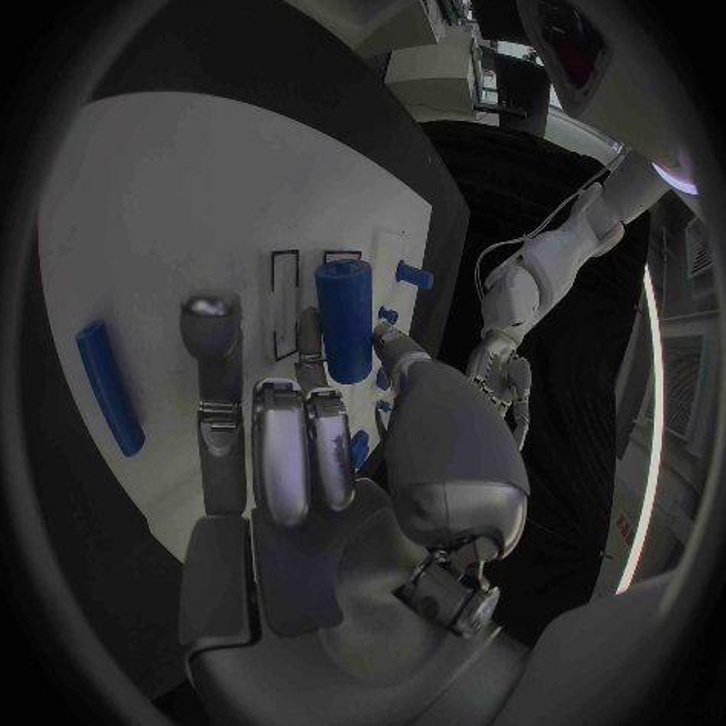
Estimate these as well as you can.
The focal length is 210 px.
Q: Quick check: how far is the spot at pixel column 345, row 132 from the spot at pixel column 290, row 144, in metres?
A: 0.054
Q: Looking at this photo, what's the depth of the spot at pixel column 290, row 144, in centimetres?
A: 9.2
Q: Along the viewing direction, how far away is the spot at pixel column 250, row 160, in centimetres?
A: 7.9
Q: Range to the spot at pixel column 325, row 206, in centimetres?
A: 12.9
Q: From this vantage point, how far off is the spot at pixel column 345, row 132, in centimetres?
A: 11.9
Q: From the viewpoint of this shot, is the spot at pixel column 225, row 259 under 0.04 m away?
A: no
